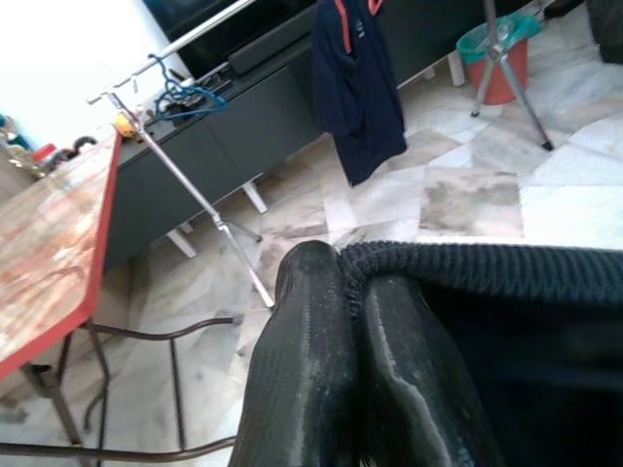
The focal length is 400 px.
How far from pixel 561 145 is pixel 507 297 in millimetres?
1400

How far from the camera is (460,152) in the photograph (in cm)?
142.8

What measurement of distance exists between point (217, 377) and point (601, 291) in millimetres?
1219

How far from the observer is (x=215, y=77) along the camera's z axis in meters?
1.60

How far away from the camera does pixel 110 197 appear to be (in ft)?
2.53

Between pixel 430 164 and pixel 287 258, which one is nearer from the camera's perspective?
pixel 287 258

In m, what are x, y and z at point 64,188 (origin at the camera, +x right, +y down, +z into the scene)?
(-0.590, -0.099, 0.917)

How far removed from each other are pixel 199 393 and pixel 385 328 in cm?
123.5

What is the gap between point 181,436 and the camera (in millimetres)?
917

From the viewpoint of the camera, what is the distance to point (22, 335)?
477 mm

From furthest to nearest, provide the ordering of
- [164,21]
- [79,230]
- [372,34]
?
[164,21] > [372,34] > [79,230]

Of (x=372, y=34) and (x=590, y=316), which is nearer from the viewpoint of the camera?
(x=590, y=316)

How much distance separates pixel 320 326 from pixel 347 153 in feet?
4.30

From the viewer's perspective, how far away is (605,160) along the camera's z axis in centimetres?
112.5

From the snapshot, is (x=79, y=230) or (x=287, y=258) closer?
(x=287, y=258)

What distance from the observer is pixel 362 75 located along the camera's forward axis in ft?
3.79

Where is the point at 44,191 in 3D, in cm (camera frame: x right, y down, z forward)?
(-69.3, -10.0, 99.5)

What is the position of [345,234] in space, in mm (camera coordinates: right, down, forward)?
(103, 16, 1380)

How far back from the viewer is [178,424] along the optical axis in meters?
0.94

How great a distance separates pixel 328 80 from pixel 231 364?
34.80 inches

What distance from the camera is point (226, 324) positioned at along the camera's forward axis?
4.322 feet

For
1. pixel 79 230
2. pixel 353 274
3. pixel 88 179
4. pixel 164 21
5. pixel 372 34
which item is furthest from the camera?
pixel 164 21

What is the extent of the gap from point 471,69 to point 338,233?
32.93 inches
